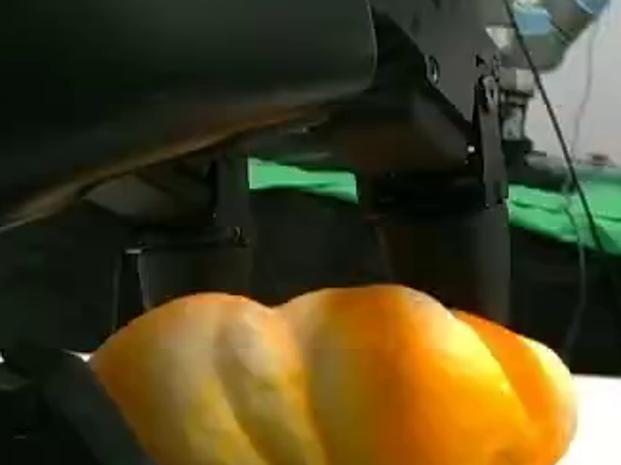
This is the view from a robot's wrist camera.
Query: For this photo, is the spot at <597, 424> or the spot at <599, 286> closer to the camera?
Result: The nearer one is the spot at <597, 424>.
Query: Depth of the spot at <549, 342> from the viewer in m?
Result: 0.740 m from the camera.
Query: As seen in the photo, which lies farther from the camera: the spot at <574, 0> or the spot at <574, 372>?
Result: The spot at <574, 0> is deeper.
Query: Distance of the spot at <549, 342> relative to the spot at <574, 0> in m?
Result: Around 0.791 m, point to point.
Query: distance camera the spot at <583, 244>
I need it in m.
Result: Roughly 0.727 m from the viewpoint.
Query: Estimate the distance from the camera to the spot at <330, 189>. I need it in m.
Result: About 0.735 m from the camera.
